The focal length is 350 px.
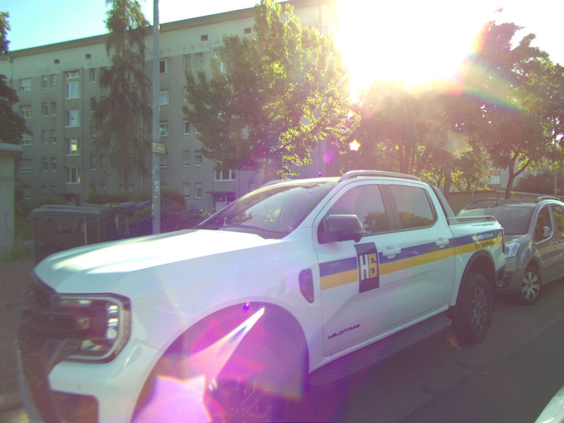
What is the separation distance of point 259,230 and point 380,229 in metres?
1.09

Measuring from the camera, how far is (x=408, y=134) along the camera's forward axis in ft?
63.0

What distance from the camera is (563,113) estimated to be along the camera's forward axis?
18.4m

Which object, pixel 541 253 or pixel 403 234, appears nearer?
pixel 403 234

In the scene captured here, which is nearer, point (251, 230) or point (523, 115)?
point (251, 230)

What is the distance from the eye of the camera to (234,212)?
10.4 ft

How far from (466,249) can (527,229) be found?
316cm

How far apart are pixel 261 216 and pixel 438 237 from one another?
182 cm

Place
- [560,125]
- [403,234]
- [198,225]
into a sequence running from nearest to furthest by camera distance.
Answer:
[403,234], [198,225], [560,125]

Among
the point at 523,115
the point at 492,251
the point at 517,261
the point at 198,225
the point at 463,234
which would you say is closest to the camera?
the point at 198,225

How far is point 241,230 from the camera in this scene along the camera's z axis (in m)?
2.47

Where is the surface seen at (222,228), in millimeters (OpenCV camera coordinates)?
(-448, 127, 2683)

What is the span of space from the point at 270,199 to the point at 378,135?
19879mm

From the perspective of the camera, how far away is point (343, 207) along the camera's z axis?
101 inches

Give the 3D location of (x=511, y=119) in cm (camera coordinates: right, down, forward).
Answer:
(913, -352, 1350)

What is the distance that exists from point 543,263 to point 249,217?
18.4ft

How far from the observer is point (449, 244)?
11.5ft

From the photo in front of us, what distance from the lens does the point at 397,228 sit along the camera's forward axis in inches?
120

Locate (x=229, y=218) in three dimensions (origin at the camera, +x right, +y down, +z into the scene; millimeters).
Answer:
(-468, 56, 3128)

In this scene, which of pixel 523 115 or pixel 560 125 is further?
pixel 560 125

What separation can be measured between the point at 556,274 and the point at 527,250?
1.33m

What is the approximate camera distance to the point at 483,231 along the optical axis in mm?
4001

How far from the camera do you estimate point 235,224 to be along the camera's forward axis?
113 inches
